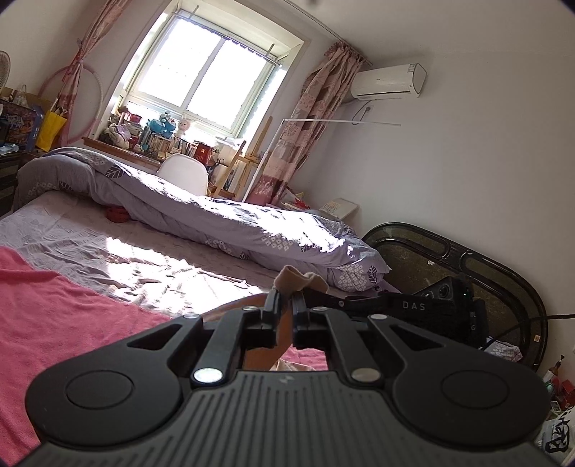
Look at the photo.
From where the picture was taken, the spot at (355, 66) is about 241 centimeters away.
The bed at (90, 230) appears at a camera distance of 66 centimeters.
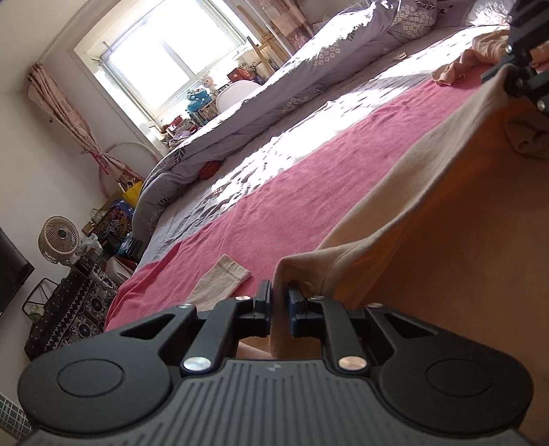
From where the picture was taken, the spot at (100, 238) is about 162 centimeters away.
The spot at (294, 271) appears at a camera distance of 15 centimeters.
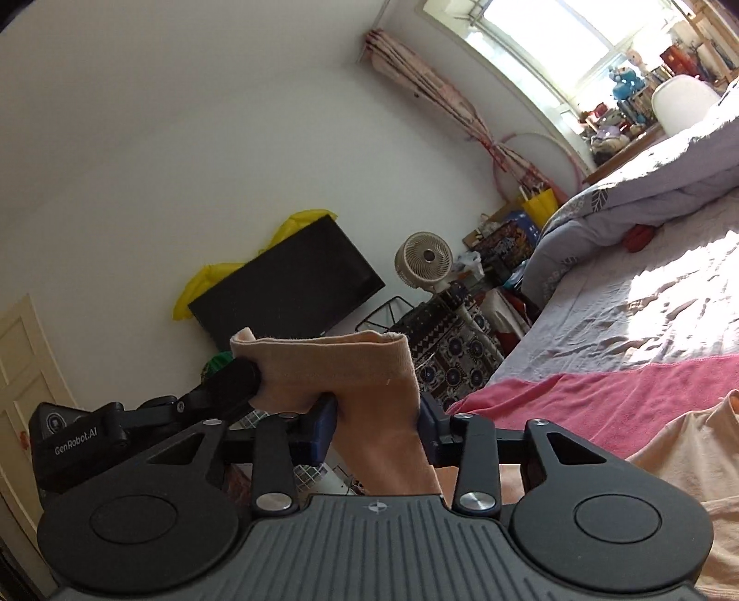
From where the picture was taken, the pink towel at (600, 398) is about 45 centimeters away.
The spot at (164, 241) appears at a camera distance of 151 centimeters.
